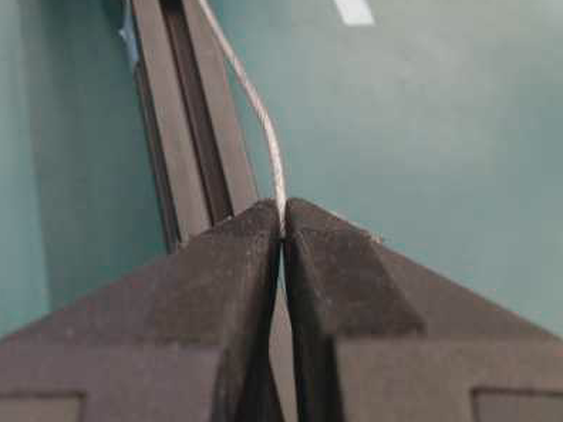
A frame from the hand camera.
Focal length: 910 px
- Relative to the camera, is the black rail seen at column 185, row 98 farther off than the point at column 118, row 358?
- yes
